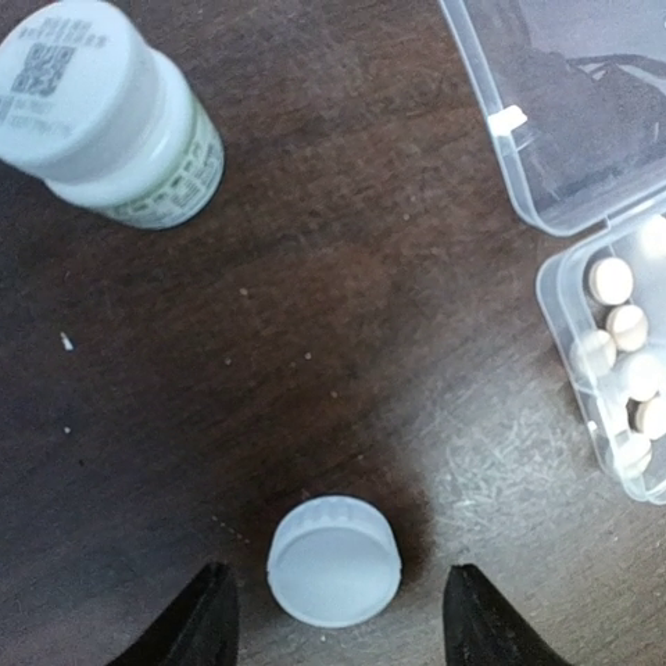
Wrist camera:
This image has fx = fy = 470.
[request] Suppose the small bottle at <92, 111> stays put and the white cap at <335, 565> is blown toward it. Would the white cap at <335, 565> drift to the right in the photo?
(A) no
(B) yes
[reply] A
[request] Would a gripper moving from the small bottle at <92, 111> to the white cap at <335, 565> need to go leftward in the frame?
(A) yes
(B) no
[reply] B
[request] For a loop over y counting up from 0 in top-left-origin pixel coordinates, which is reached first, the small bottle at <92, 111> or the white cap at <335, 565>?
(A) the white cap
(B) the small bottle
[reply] B
